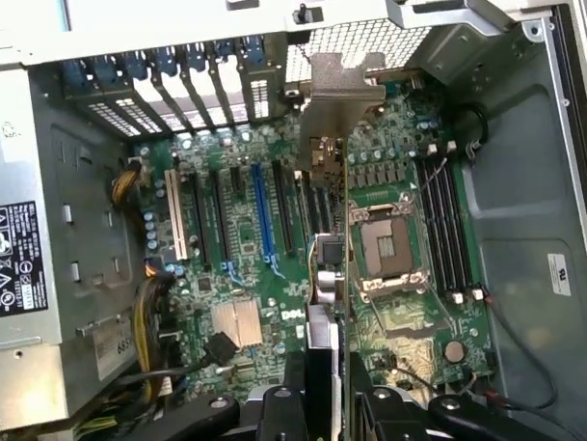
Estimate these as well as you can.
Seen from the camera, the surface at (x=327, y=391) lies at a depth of 11.6 centimeters.
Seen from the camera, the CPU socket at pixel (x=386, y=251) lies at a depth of 37.7 centimeters.
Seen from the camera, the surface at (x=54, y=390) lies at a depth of 21.6 centimeters.
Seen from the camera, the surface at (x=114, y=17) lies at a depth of 39.8 centimeters.
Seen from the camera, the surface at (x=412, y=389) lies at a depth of 36.9 centimeters.
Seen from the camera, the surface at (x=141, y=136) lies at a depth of 36.5 centimeters.
